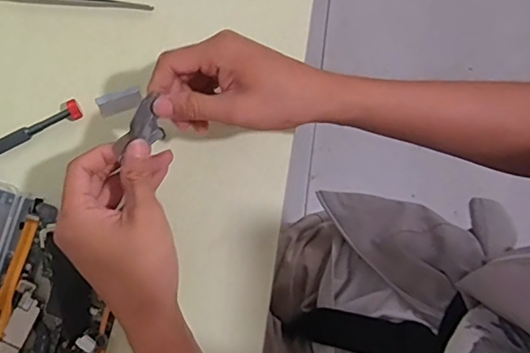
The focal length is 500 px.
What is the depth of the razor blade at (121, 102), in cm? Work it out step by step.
Opposite edges: (98, 108), (141, 94)
Physical size: about 4.0 cm
Size in the image = sqrt((141 - 98)^2 + (108 - 94)^2) = 45 px
Distance = focal length * physical size / size in the image = 500 * 4.0 / 45 = 44.4 cm
